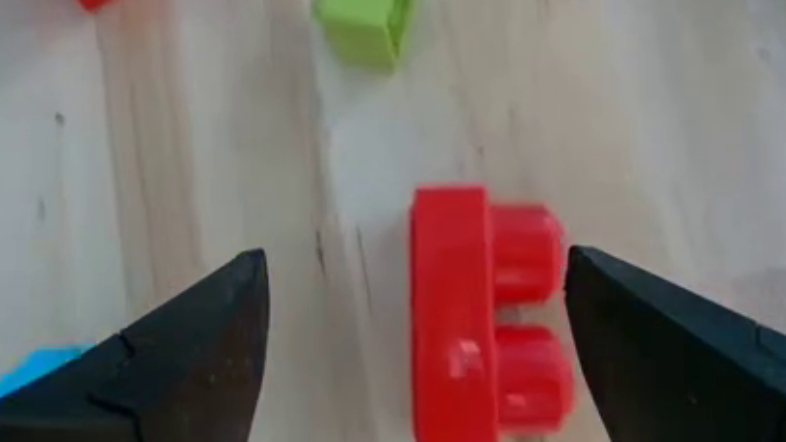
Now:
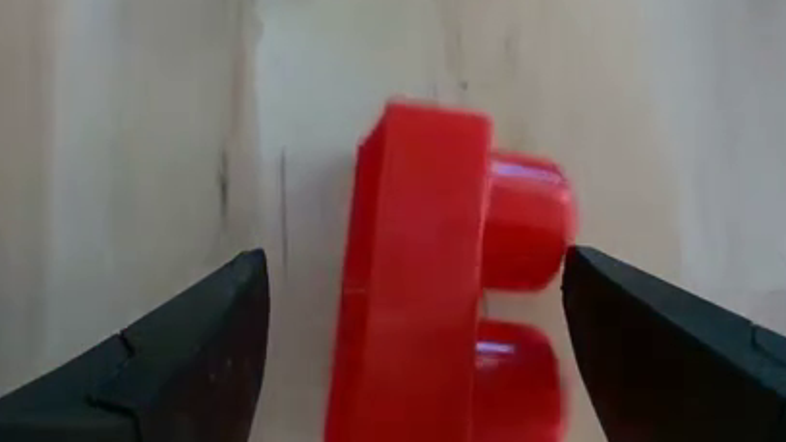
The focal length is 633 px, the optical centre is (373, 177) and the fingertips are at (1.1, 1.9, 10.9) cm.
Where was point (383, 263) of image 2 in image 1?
[426, 299]
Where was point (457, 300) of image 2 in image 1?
[478, 318]
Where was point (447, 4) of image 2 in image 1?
[460, 92]
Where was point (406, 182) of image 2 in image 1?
[434, 241]
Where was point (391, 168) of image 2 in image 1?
[423, 234]
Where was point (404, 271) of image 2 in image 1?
[440, 302]
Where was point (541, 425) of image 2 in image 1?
[551, 396]
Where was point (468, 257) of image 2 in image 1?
[482, 288]
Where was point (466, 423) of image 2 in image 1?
[493, 397]
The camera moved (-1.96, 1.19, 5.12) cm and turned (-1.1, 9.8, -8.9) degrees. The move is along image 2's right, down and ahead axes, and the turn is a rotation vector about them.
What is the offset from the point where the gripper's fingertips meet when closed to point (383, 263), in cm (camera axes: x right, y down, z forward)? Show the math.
In image 1: (426, 299)
Lens distortion: small
With the camera's turn undone = (426, 299) rotated by (1.1, -9.8, 8.9) degrees = (299, 285)
Parallax in x = 299 − 383 = -84 px
Pixels from centre = 299 − 373 = -74 px
Depth = (focal length × move right − pixels from centre × move ahead) ÷ parallax = (633 × (-1.96) − (-74) × 5.12) ÷ (-84) = (-1240.68 − (-378.88)) ÷ (-84) = -861.8 ÷ (-84) = 10.3 cm
Right of the camera = (x − centre x) × depth ÷ focal length = (383 − 373) × 10.3 ÷ 633 = 0.2 cm
Down from the camera = (y − centre y) × depth ÷ focal length = (263 − 177) × 10.3 ÷ 633 = 1.4 cm
From the fingertips = (right, down, depth) − fingertips = (0.2, 1.4, 10.3) − (1.1, 1.9, 10.9) = (-0.9, -0.5, -0.6) cm
Would closing now pinch that exact spot? yes
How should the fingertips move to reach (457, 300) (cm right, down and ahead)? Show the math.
In image 1: (478, 318)
Lens distortion: small
With the camera's turn undone = (478, 318) rotated by (1.1, -9.8, 8.9) degrees = (347, 310)
Parallax in x = 347 − 457 = -110 px
Pixels from centre = 347 − 373 = -26 px
Depth = (focal length × move right − pixels from centre × move ahead) ÷ parallax = (633 × (-1.96) − (-26) × 5.12) ÷ (-110) = (-1240.68 − (-133.12)) ÷ (-110) = -1107.56 ÷ (-110) = 10.1 cm
Right of the camera = (x − centre x) × depth ÷ focal length = (457 − 373) × 10.1 ÷ 633 = 1.3 cm
Down from the camera = (y − centre y) × depth ÷ focal length = (300 − 177) × 10.1 ÷ 633 = 2.0 cm
From the fingertips = (right, down, depth) − fingertips = (1.3, 2.0, 10.1) − (1.1, 1.9, 10.9) = (0.2, 0.1, -0.8) cm
Would closing now pinch that exact spot? yes
